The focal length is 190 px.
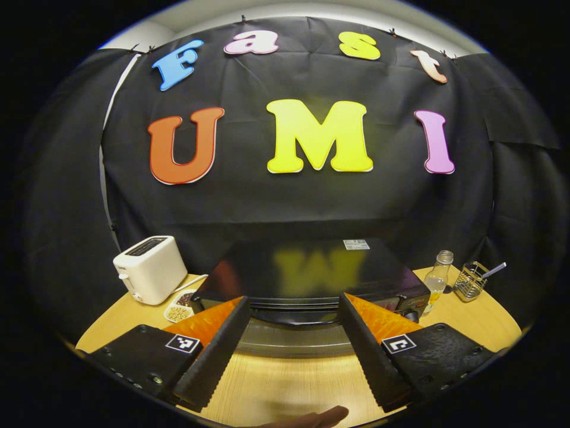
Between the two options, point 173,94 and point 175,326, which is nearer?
point 175,326

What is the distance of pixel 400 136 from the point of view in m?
0.511

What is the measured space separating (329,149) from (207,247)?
22.02 inches

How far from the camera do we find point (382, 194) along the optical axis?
559 millimetres

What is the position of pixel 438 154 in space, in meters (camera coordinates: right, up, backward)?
(0.558, 0.255, -0.494)

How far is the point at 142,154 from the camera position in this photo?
0.542 m

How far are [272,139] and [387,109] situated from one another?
0.421 metres

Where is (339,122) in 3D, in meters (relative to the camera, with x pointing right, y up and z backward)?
(0.170, 0.332, -0.523)

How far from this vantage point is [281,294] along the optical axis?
0.214 meters

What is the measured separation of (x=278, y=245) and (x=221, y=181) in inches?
13.16

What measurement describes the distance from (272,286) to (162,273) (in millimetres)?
383

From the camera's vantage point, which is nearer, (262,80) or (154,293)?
(154,293)

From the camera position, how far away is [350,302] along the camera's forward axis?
12.1 centimetres

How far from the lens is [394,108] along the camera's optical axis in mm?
487

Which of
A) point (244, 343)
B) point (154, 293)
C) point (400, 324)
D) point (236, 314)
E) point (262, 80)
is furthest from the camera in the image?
point (262, 80)

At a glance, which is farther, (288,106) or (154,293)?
(288,106)

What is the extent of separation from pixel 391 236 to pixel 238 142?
623 mm

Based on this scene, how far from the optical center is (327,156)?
0.556m

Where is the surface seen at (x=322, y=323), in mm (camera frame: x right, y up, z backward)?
(38, -130, -165)

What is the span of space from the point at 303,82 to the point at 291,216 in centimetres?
52.3

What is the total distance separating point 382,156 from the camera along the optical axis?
21.04 inches

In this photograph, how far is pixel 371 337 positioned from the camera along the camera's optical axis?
0.070m

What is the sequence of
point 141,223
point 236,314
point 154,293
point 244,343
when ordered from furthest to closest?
point 141,223
point 154,293
point 244,343
point 236,314
